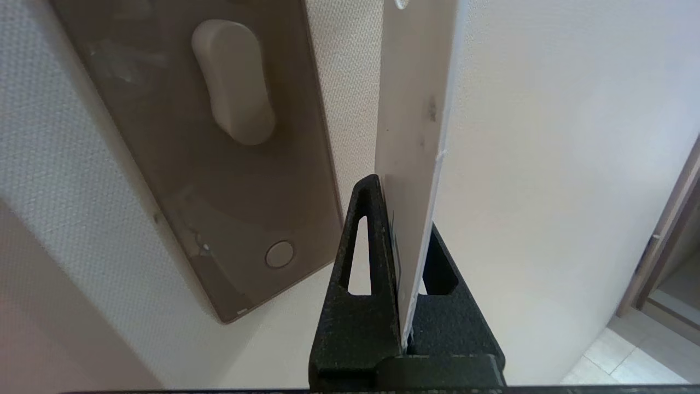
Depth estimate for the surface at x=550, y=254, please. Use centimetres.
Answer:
Roughly 51.1cm
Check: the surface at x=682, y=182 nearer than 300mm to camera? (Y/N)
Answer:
N
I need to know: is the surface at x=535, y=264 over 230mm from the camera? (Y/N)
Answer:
Y
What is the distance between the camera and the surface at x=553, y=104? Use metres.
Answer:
Roughly 0.365m
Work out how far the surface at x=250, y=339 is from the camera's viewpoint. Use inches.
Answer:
Roughly 10.4in
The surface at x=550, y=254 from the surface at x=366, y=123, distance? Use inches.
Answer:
Roughly 16.0in
